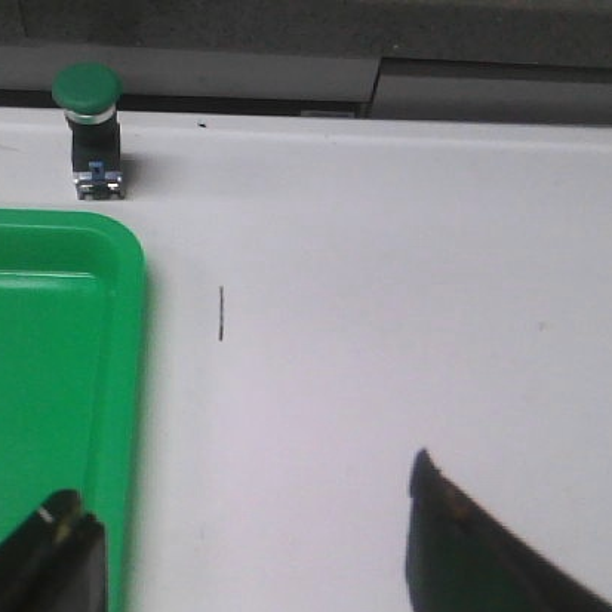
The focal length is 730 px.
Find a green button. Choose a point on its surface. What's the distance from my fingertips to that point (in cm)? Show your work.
Where the fingertips would meet: pixel (256, 538), depth: about 11.7 cm
Green button: pixel (88, 88), depth: about 40.5 cm
Forward = object depth - fingertip depth = 40.5 - 11.7 = 28.8 cm
Right of the fingertips: about -8.5 cm
Down from the fingertips: about -17.0 cm
Distance = sqrt(forward^2 + right^2 + down^2) = sqrt(28.8^2 + (-8.5)^2 + (-17.0)^2) = 34.5 cm
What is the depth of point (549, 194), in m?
0.48
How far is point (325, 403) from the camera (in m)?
0.39
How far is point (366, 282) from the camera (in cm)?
43.7
